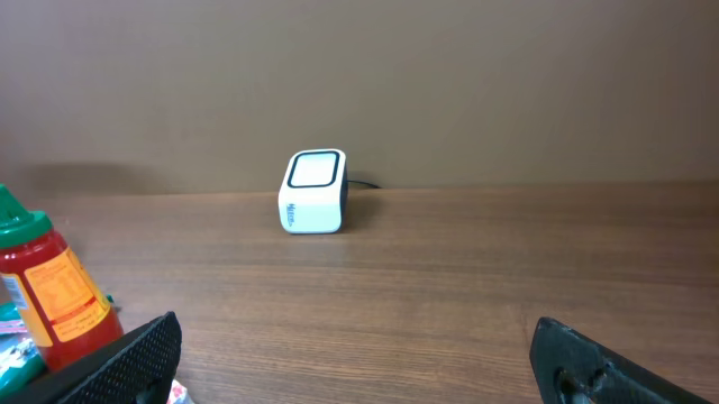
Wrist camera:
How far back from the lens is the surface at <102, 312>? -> 32.7 centimeters
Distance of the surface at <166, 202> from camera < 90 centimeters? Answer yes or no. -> yes
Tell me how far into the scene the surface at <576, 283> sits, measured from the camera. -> 37.4 centimeters
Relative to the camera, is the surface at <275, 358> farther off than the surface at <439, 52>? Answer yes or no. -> no
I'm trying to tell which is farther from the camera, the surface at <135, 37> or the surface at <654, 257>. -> the surface at <135, 37>
